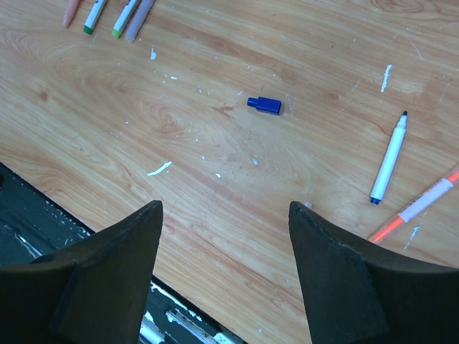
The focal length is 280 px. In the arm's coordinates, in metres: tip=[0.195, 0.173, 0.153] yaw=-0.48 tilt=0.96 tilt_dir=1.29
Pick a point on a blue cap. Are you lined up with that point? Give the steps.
Blue cap: pixel (268, 105)
Going straight down, the gripper lands at: (259, 198)
Gap right in the image ≈ 0.012 m
Gap up in the image ≈ 0.092 m
Image right, in the arm's axes = (cos(yaw), sin(yaw)) = (cos(-0.48), sin(-0.48)) = (0.887, -0.462)
Image up, in the arm's axes = (-sin(yaw), cos(yaw)) = (0.462, 0.887)
Move = gap right × image right + gap up × image up = 0.012 × (0.887, -0.462) + 0.092 × (0.462, 0.887) = (0.053, 0.076) m
Target = tip + move = (0.195, 0.173) + (0.053, 0.076) = (0.248, 0.249) m
Length of the move = √(0.053² + 0.076²) = 0.093 m
Lined up (within 0.02 m)? 0.093 ≥ 0.02, so no
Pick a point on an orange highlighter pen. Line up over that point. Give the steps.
Orange highlighter pen: pixel (445, 184)
Going straight down, the gripper lands at: (259, 198)
Gap right in the image ≈ 0.160 m
Gap up in the image ≈ 0.013 m
Image right, in the arm's axes = (cos(yaw), sin(yaw)) = (cos(-0.48), sin(-0.48)) = (0.887, -0.462)
Image up, in the arm's axes = (-sin(yaw), cos(yaw)) = (0.462, 0.887)
Move = gap right × image right + gap up × image up = 0.160 × (0.887, -0.462) + 0.013 × (0.462, 0.887) = (0.148, -0.062) m
Target = tip + move = (0.195, 0.173) + (0.148, -0.062) = (0.343, 0.111) m
Length of the move = √(0.148² + (-0.062)²) = 0.160 m
Lined up already (within 0.02 m)? 0.160 ≥ 0.02, so no
